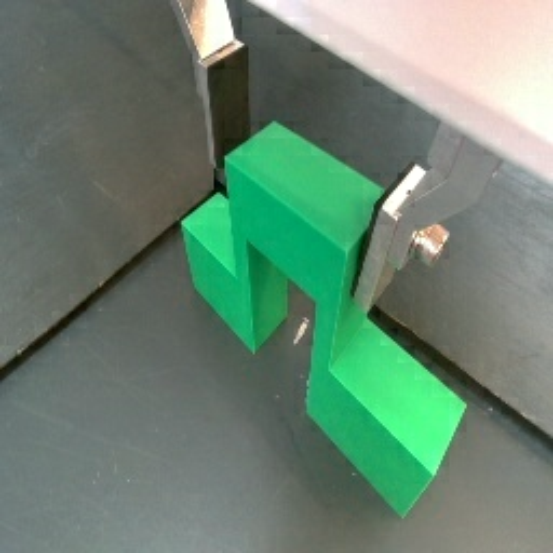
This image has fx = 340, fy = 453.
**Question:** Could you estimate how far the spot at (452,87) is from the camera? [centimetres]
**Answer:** 6.1 cm

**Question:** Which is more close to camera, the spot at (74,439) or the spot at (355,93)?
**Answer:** the spot at (74,439)

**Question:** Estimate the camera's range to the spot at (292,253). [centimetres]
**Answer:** 13.2 cm

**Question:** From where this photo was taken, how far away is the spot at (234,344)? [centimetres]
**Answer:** 21.3 cm

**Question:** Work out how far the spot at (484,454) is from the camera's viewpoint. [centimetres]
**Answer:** 17.6 cm

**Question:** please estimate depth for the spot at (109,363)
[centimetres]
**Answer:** 20.6 cm

